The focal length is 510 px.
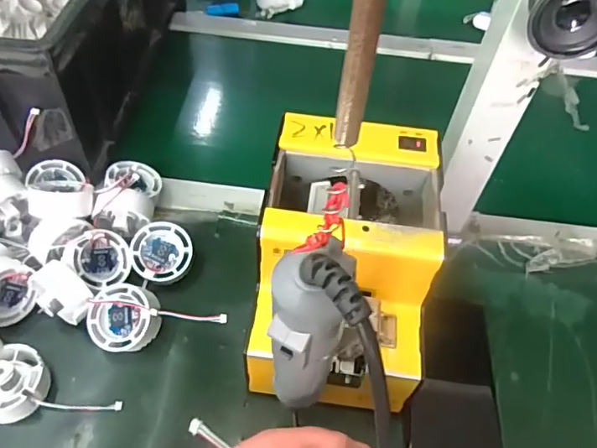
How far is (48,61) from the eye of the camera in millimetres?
419

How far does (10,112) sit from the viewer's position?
1.530 ft

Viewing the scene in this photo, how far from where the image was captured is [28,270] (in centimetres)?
42.9

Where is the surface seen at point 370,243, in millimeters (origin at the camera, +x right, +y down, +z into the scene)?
(47, 13, 331)

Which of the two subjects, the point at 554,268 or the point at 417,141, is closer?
the point at 417,141

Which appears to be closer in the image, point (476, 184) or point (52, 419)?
point (52, 419)

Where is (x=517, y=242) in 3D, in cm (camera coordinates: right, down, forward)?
(21.9, 1.9, 50.6)

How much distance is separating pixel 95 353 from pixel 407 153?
0.988 ft

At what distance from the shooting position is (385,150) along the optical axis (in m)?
0.382

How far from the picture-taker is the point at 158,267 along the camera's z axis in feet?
1.484

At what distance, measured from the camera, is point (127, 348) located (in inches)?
16.22

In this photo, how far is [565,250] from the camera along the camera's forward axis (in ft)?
1.619

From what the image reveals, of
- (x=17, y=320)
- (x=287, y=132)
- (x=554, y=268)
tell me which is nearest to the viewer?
(x=287, y=132)

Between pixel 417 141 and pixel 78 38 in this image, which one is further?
pixel 78 38

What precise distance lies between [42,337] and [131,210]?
134 millimetres

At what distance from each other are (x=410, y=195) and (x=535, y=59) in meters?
0.131

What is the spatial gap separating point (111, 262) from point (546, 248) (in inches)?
16.28

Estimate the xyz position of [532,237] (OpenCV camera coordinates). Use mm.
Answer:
(233, 14, 505)

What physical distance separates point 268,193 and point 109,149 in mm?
282

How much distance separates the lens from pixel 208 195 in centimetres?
54.4

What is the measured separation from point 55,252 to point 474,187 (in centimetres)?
37.6

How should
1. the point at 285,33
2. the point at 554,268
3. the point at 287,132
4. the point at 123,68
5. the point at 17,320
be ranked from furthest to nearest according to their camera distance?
1. the point at 285,33
2. the point at 123,68
3. the point at 554,268
4. the point at 17,320
5. the point at 287,132

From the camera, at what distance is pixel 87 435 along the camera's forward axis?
0.382 meters
